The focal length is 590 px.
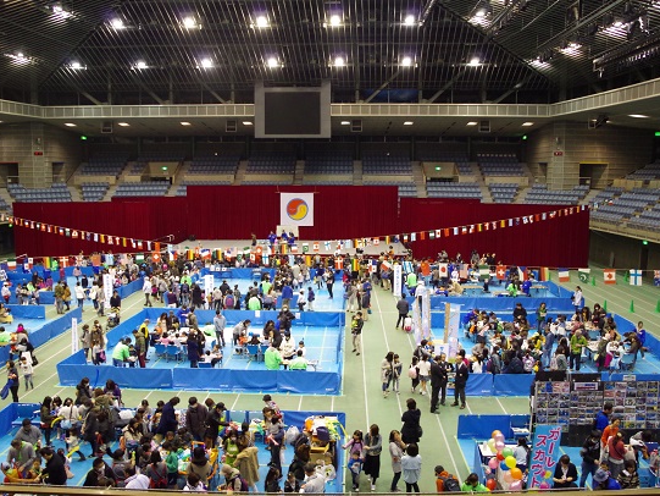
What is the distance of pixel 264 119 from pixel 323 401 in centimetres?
2483

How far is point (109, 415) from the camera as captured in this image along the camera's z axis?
12.7 metres

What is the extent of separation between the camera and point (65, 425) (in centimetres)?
1284

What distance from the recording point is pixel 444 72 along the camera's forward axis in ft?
124

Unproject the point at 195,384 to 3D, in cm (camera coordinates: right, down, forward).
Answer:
(-380, 385, 1653)

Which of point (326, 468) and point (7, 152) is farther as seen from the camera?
point (7, 152)

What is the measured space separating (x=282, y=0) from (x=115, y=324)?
1823 cm

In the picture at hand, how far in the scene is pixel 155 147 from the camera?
4955 cm

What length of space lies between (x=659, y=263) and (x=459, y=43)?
1646 cm

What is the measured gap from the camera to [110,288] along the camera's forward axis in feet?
76.6

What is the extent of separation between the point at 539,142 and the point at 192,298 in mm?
30056

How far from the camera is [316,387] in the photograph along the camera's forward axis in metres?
16.3

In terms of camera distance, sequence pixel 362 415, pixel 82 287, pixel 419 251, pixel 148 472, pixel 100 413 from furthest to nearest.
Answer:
1. pixel 419 251
2. pixel 82 287
3. pixel 362 415
4. pixel 100 413
5. pixel 148 472

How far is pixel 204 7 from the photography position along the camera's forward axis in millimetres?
30409

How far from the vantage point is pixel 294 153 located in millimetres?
47506

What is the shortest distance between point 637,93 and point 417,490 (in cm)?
2487

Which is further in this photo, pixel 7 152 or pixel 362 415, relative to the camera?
pixel 7 152

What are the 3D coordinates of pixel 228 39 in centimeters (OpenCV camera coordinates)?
(-579, -1189, 3338)

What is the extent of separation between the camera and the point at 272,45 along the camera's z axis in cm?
3394

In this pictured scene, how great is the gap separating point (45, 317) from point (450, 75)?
28066 mm

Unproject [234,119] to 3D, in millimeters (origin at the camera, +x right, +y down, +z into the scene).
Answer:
(-6447, -8715, 39566)

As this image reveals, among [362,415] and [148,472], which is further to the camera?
[362,415]

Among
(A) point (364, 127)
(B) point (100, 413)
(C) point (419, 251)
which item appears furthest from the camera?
(A) point (364, 127)
